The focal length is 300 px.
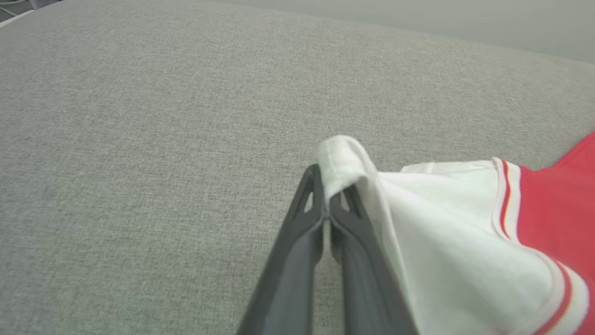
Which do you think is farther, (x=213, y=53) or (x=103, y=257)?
(x=213, y=53)

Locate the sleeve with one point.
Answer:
(443, 238)

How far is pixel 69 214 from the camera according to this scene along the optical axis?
0.168 meters

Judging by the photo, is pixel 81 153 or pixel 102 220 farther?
pixel 81 153

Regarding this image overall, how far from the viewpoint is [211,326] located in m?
0.143

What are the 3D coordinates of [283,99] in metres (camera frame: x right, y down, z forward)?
(-0.011, -0.055, 0.242)

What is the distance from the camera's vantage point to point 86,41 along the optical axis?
287 millimetres

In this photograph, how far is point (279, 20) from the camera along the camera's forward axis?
36.2 centimetres

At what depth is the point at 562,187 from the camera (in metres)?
0.199

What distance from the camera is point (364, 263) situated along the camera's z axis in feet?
0.225

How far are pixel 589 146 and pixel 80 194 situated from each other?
0.383m

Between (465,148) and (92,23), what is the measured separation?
388mm

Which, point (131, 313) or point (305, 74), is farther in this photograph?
point (305, 74)

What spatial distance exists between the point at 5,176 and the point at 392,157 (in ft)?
0.792

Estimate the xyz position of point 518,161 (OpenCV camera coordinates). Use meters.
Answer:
(0.171, -0.004, 0.220)

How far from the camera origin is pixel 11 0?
1.146 m

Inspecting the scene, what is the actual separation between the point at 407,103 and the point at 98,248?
241mm

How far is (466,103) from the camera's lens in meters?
0.266
